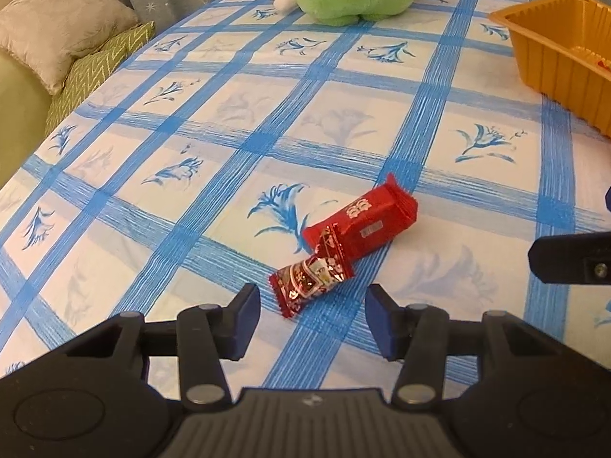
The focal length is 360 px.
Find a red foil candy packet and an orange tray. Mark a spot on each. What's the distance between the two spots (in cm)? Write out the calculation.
Red foil candy packet: at (371, 221), depth ≈ 19.4 cm
Orange tray: at (562, 35), depth ≈ 30.0 cm
Offset in the image plane ≈ 32.0 cm
Depth offset = 30.0 - 19.4 = 10.6 cm
Total distance = √(offset in the image plane² + depth offset²) = √(32.0² + 10.6²) = 33.7 cm
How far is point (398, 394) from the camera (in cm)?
5.9
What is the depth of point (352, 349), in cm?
17.4
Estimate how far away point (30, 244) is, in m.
0.27
